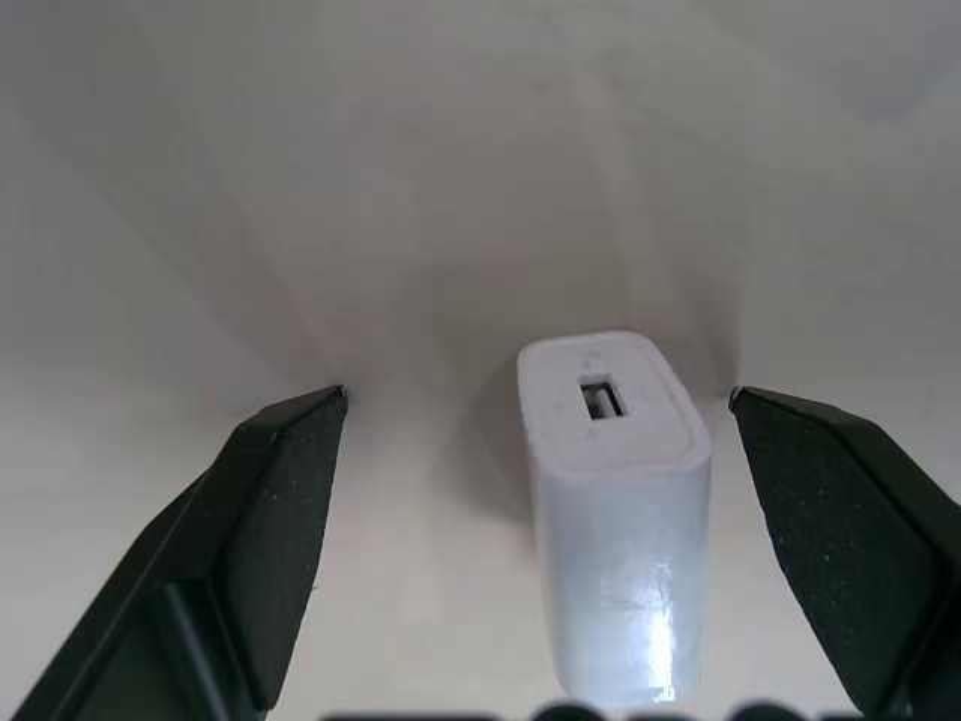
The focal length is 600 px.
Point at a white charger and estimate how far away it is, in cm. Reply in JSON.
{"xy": [619, 442], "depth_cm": 8.0}
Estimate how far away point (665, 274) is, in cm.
9.3
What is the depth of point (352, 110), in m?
0.079
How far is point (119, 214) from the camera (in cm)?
8.4
